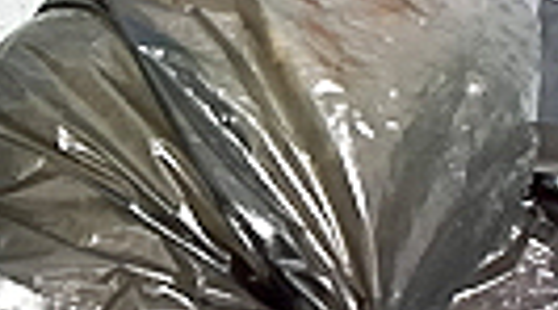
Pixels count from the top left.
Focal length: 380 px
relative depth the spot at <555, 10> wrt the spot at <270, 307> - 18 inches
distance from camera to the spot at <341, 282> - 4 inches
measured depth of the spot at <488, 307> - 5 inches
